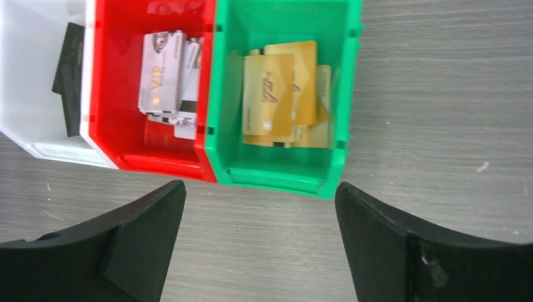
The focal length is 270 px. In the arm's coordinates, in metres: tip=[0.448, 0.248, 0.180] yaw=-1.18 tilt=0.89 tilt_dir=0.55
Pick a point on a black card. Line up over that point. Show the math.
Black card: at (71, 58)
Going straight down, the gripper lands at: (284, 172)
Error right in the picture ≈ -0.253 m
Error up in the picture ≈ 0.132 m
Picture right, in the arm's axes = (cos(yaw), sin(yaw)) = (cos(-1.18), sin(-1.18)) = (0.381, -0.925)
Picture up, in the arm's axes = (-sin(yaw), cos(yaw)) = (0.925, 0.381)
Move = error right · picture right + error up · picture up = -0.253 · (0.381, -0.925) + 0.132 · (0.925, 0.381) = (0.026, 0.284) m
Goal = tip + move = (0.448, 0.248) + (0.026, 0.284) = (0.474, 0.532) m
Length of the move = √(0.026² + 0.284²) = 0.285 m
Lined up to begin with (within 0.02 m)? 0.285 ≥ 0.02, so no
